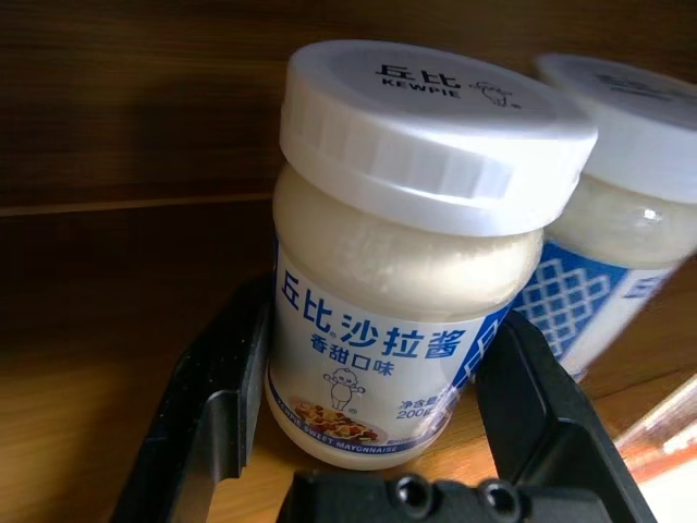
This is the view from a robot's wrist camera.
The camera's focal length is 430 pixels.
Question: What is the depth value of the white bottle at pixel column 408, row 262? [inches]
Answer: It's 2.5 in away.

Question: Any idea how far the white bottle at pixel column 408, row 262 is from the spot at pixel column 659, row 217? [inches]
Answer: Estimated: 2.1 in.

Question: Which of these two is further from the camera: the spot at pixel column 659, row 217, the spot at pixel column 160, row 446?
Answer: That would be the spot at pixel column 659, row 217.

